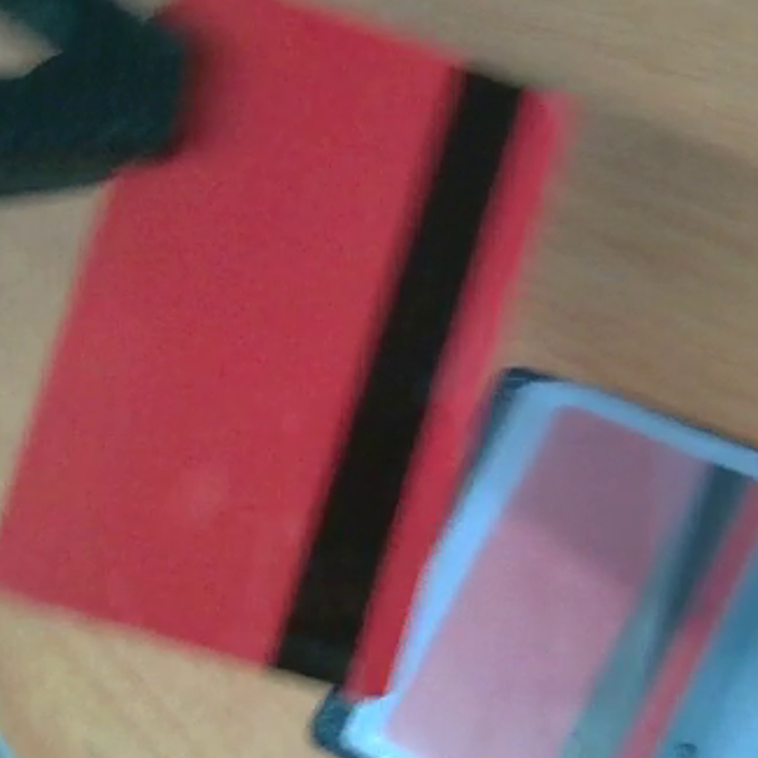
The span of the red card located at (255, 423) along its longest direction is 81 mm.
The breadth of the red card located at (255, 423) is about 51 mm.
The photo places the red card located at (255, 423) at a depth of 114 mm.
